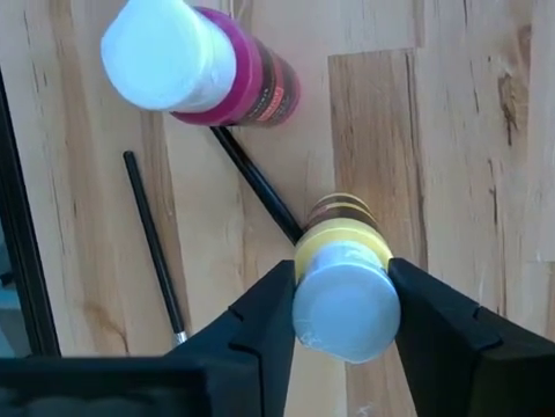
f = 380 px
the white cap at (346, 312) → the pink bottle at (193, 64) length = 7 cm
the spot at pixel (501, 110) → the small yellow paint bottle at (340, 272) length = 13 cm
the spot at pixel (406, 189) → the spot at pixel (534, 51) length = 8 cm
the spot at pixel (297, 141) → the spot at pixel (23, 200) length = 17 cm
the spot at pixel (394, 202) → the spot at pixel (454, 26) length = 8 cm
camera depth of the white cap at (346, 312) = 9 cm
